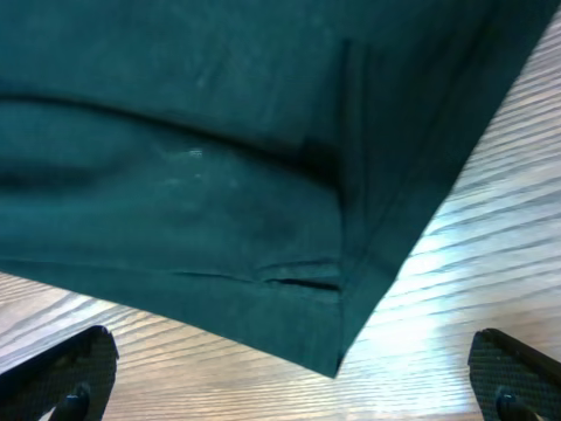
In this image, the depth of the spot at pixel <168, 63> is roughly 16cm.
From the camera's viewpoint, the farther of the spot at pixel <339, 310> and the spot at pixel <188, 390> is the spot at pixel <188, 390>.
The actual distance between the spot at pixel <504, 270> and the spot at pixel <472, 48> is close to 10cm.
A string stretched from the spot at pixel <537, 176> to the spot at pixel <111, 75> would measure 19cm.
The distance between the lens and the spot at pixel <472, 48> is 13cm.
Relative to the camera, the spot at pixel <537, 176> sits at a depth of 15cm.
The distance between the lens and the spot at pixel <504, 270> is 17cm.
